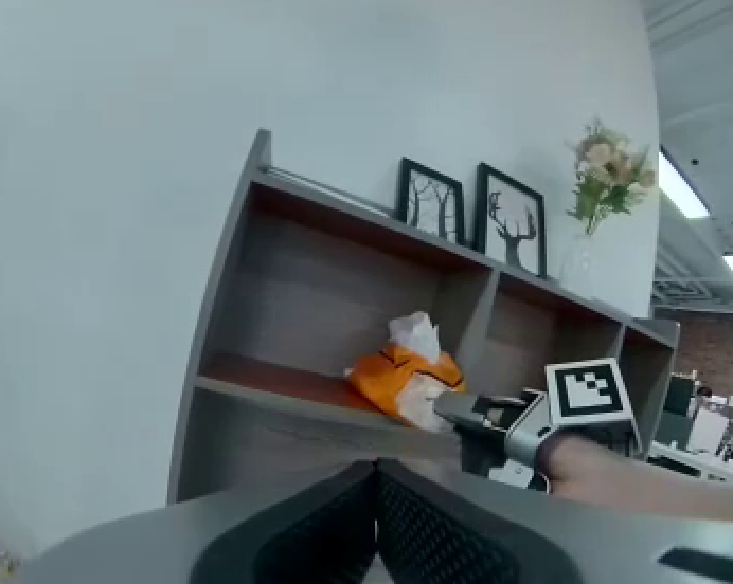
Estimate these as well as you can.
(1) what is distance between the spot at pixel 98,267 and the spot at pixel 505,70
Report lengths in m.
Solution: 0.836 metres.
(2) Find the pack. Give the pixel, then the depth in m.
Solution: 403,375, 0.372 metres
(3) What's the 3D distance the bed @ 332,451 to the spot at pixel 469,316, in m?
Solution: I can't spot any bed.
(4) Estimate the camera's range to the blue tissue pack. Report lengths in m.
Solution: I can't answer that: there isn't a blue tissue pack in the photo.
